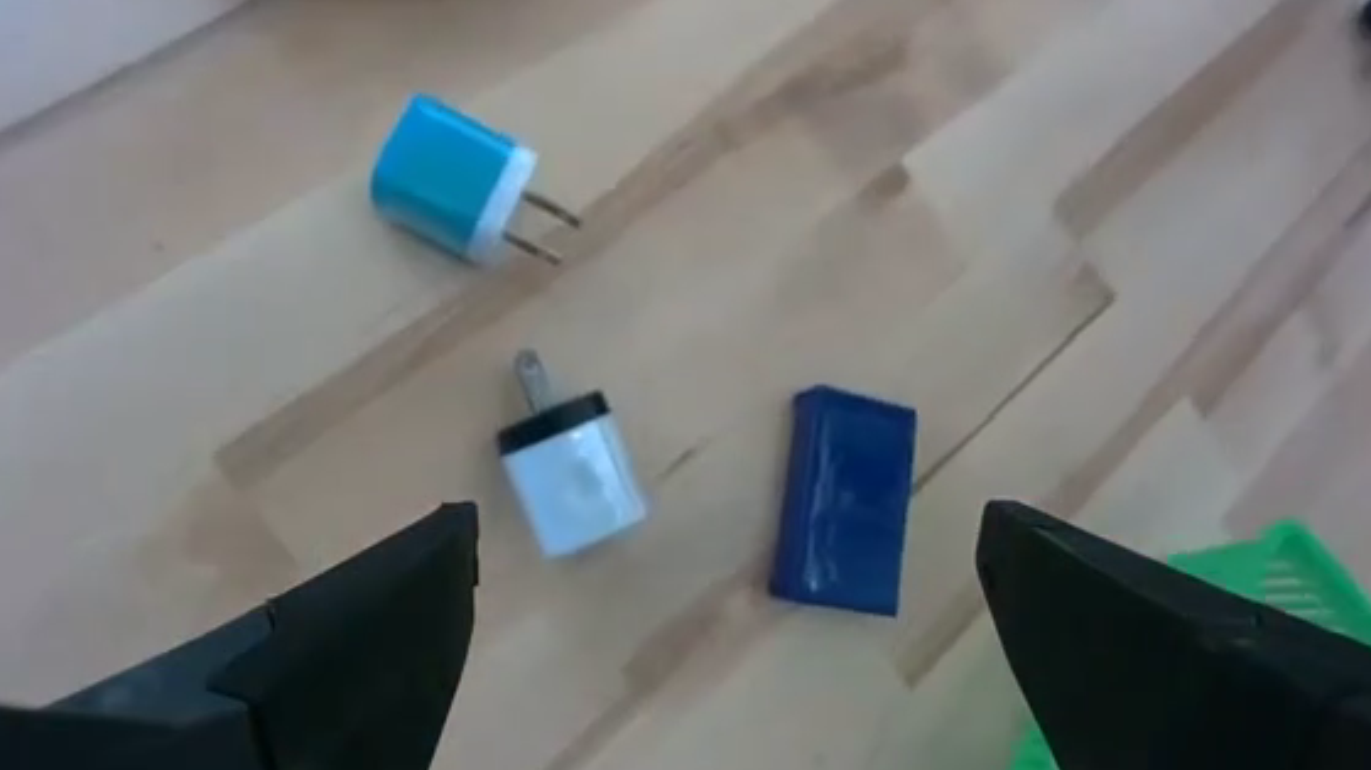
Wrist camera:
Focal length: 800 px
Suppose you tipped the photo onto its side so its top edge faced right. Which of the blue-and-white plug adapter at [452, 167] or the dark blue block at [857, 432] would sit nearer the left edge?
the dark blue block
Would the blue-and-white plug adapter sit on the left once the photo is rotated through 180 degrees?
no
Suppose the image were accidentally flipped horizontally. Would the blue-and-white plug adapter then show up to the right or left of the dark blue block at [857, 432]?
right
